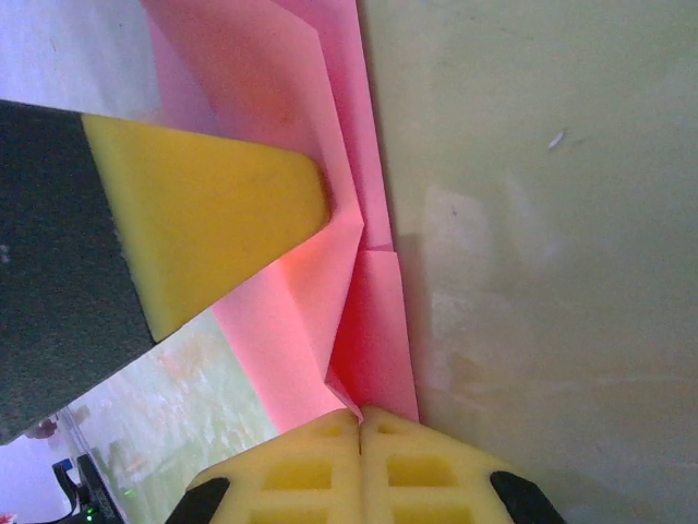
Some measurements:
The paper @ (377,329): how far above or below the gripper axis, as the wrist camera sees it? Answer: Up 0.9 inches.
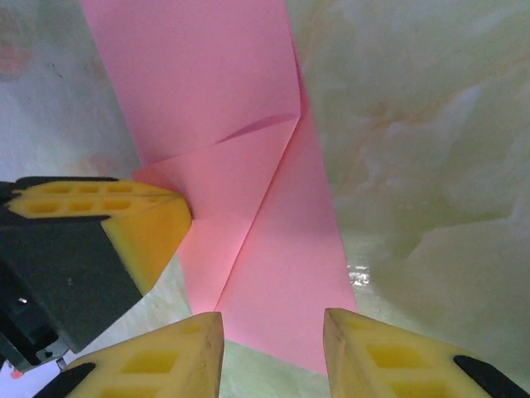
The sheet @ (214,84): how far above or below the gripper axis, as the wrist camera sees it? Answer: Up 2.4 inches.
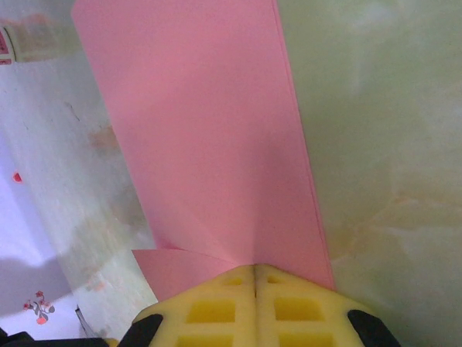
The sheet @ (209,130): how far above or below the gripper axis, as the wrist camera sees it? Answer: Up 1.7 inches.
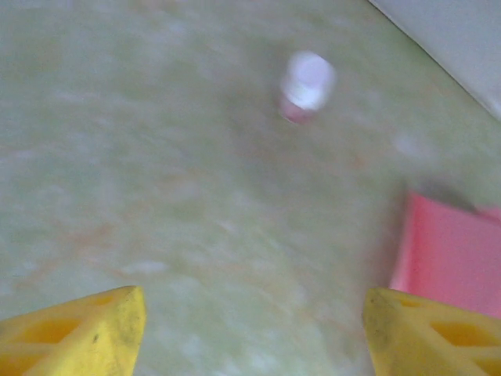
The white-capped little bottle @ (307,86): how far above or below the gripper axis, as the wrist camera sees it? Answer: Up 1.3 inches.
